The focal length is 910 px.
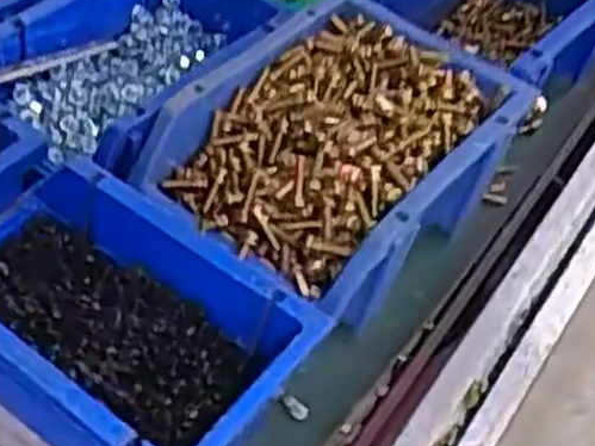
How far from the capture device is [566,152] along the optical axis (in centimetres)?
58.4

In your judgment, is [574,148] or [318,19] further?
[574,148]

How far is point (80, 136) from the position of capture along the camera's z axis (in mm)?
467

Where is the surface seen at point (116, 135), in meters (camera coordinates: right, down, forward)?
(-0.084, -0.041, 0.420)

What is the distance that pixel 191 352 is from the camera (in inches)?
15.00

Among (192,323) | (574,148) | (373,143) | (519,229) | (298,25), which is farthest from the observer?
(574,148)

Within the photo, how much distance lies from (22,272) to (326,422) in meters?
0.15

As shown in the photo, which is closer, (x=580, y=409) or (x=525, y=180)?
(x=580, y=409)

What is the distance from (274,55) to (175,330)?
0.16 meters

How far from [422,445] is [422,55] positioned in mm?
191

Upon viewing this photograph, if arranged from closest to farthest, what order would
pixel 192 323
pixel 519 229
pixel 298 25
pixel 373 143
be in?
1. pixel 192 323
2. pixel 373 143
3. pixel 298 25
4. pixel 519 229

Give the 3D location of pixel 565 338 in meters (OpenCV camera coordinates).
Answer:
(0.137, 0.060, 0.506)

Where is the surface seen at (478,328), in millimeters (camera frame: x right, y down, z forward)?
(92, 55, 497)

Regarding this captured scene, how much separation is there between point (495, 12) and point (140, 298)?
1.099ft

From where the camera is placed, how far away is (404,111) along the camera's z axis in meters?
0.45

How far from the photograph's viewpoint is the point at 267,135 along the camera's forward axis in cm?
44.5

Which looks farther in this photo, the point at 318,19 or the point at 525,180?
the point at 525,180

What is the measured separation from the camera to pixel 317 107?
44.9cm

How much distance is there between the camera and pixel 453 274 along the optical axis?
0.49m

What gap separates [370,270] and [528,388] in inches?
5.45

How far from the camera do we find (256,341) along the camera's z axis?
15.11 inches

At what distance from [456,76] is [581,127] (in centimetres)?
16.2

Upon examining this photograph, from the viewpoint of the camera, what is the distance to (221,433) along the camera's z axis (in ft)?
1.05
